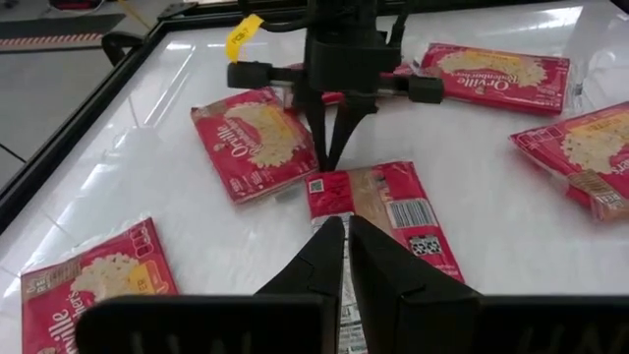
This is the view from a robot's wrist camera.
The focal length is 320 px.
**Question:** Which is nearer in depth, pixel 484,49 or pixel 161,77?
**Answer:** pixel 484,49

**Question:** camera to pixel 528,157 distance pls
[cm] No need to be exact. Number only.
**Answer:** 30

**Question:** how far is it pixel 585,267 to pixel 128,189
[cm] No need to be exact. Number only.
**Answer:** 42

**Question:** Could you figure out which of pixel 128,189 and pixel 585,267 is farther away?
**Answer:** pixel 128,189

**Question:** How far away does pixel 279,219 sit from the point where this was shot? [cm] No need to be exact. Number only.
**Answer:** 29

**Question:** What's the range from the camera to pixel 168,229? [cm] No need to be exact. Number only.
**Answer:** 30

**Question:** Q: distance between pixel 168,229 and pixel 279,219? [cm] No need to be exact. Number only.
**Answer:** 11

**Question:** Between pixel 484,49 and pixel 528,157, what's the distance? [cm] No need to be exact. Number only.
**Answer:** 17

